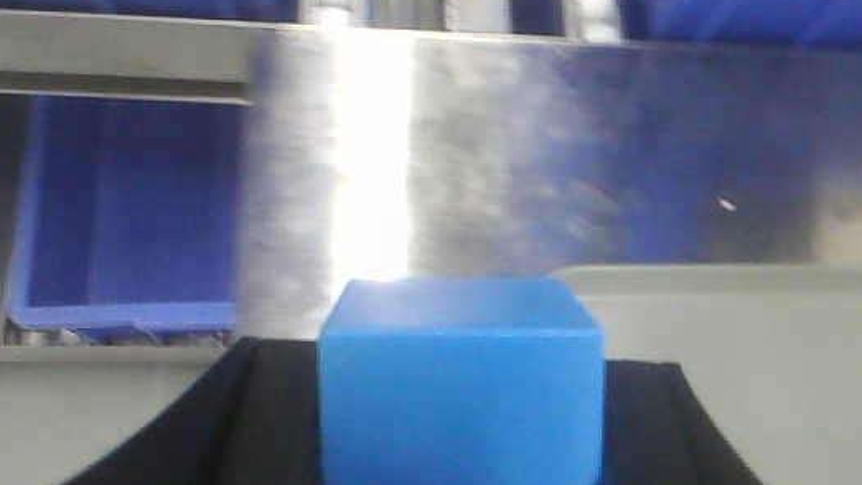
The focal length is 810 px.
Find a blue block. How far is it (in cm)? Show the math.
Position in the image: (462, 385)
Endpoints: (323, 437), (600, 437)
Apparent span = 600 - 323 = 277 px
Physical span: about 3.3 cm
Depth = focal length * physical span / apparent span = 810 * 3.3 / 277 = 9.6 cm
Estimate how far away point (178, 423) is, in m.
0.092
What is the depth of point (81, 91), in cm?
54.0
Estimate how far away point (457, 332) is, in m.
0.092
